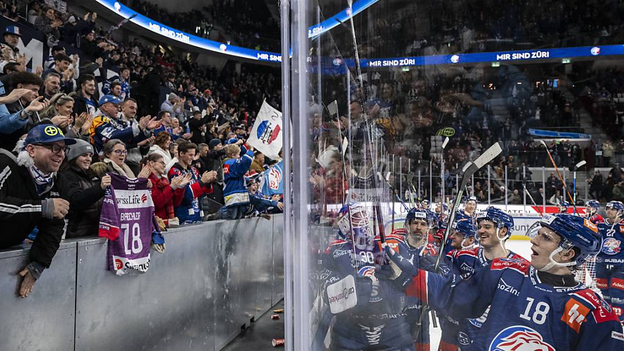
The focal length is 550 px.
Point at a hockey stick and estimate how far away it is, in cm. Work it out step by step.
Location: (465, 180)
Endpoints: (434, 271), (499, 141)
Apparent size = √((499 − 434)² + (271 − 141)²) = 145 px
Actual size ≈ 74.4 cm
Distance = focal length × actual size / apparent size = 550 × 74.4 / 145 = 282.2 cm
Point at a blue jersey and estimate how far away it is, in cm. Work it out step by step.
Location: (367, 310)
Endpoints: (339, 241), (383, 349)
Apparent size = √((383 − 339)² + (349 − 241)²) = 117 px
Actual size ≈ 67.4 cm
Distance = focal length × actual size / apparent size = 550 × 67.4 / 117 = 316.8 cm
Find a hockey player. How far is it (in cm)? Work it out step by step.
Location: (482, 258)
Endpoints: (461, 347), (497, 209)
Apparent size = √((497 − 461)² + (347 − 209)²) = 143 px
Actual size ≈ 73.6 cm
Distance = focal length × actual size / apparent size = 550 × 73.6 / 143 = 283.1 cm
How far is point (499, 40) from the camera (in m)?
2.770
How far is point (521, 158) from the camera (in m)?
2.751
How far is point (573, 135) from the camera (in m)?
2.640
